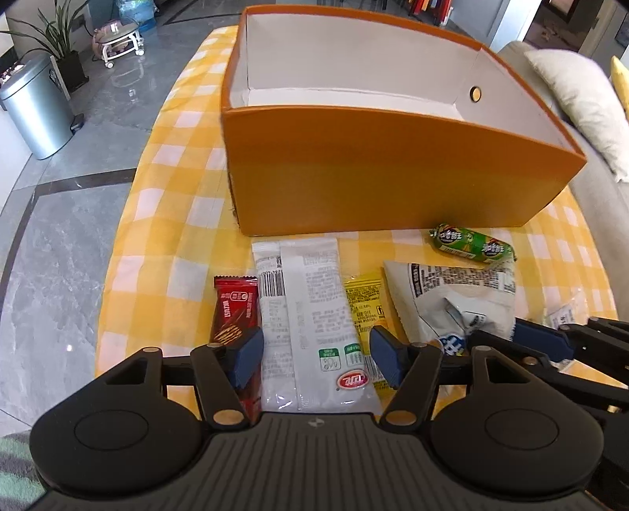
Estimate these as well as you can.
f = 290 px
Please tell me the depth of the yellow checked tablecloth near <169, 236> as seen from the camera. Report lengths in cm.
20 cm.
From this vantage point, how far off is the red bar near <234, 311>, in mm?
170 mm.
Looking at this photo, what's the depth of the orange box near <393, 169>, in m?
0.16 m.
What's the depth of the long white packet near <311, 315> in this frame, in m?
0.17 m.
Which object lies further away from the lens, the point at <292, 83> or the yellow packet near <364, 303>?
The point at <292, 83>.
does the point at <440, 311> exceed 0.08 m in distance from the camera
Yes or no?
Yes.
